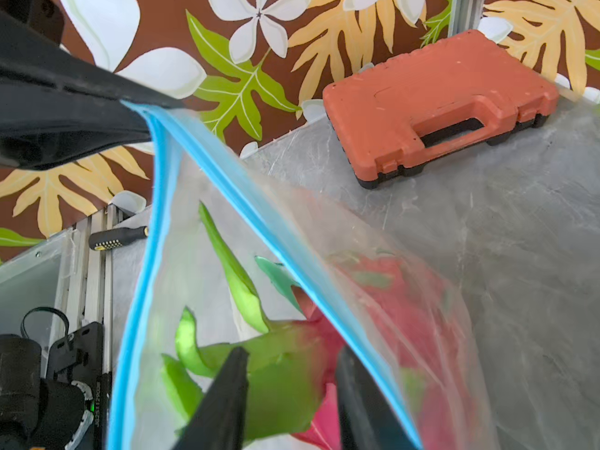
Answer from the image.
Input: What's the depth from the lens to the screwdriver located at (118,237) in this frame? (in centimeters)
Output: Approximately 48.7 cm.
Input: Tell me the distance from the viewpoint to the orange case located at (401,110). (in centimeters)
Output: The depth is 43.8 cm.
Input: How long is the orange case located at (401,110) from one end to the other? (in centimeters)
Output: That's around 26.9 cm.
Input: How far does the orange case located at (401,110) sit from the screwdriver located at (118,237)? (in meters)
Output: Somewhere around 0.463 m.
